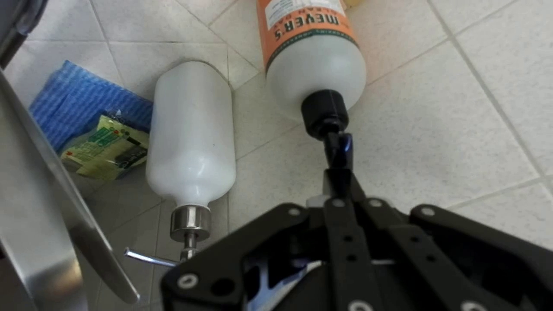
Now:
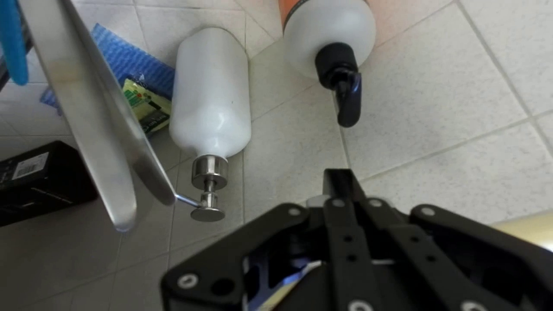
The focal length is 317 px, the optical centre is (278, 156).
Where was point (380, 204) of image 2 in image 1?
on the gripper
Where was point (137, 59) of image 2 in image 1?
[112, 94]
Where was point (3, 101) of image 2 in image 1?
out of view
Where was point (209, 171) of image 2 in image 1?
[189, 224]
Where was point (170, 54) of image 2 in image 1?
[148, 88]
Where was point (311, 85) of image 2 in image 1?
[299, 124]
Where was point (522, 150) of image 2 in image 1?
[536, 216]
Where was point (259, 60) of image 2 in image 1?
[244, 92]
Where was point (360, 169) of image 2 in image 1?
hidden
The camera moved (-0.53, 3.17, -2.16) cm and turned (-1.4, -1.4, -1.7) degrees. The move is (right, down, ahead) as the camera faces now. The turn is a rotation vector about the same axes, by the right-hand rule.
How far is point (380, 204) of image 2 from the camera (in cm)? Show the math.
Same point in image 1: it moves with the camera, so can't triangulate
Depth by eye ≈ 12.7 cm
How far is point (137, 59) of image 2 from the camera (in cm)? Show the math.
Same point in image 1: (112, 94)
Lens distortion: small
Corrected for the turn = (112, 94) rotated by (1.4, 1.4, 1.7) degrees = (123, 82)
Disparity in y = 82 − 59 = 23 px
Pixels from centre = 82 − 156 = -74 px
Depth = (focal length × move down − pixels from centre × move ahead) / disparity = (317 × 3.17 − (-74) × (-2.16)) / 23 = (1004.89 − 159.84) / 23 = 845.05 / 23 = 36.7 cm
